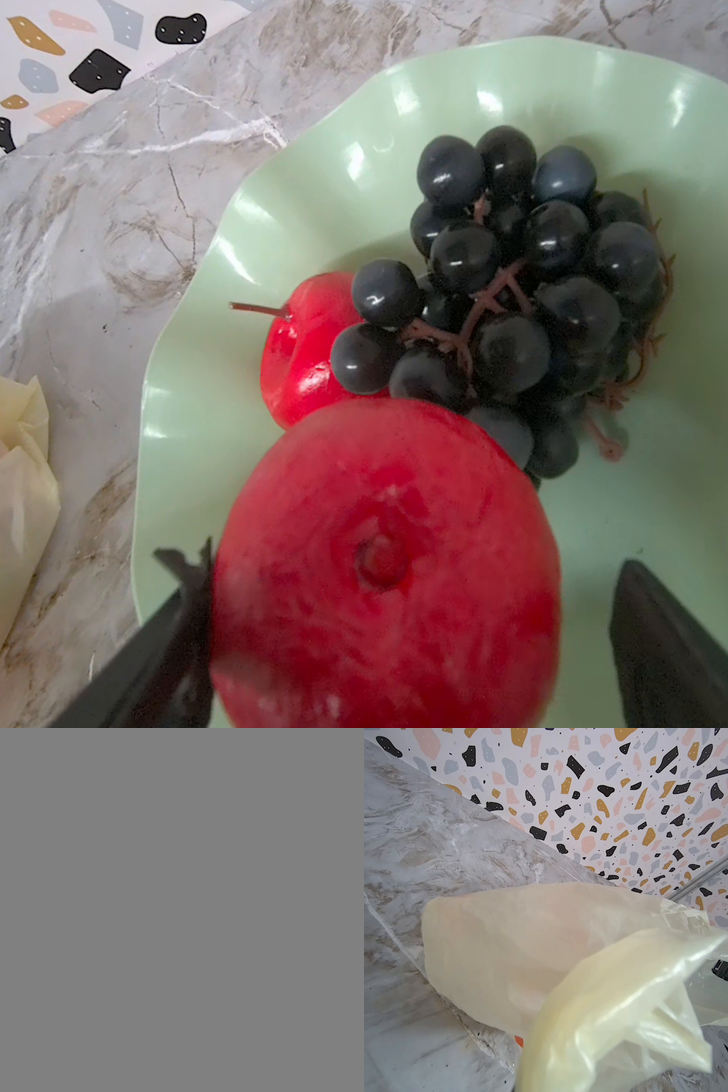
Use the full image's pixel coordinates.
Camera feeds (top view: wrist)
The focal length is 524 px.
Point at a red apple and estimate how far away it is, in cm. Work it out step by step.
Position in the image: (372, 476)
Edges: (214, 578), (560, 578)
Size in pixels = 560 - 214 = 346 px
Actual size ~ 5.3 cm
Distance = focal length * actual size / size in pixels = 524 * 5.3 / 346 = 8.0 cm
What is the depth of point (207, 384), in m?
0.206
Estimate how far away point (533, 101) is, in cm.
17.7
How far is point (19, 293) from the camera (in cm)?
40.4
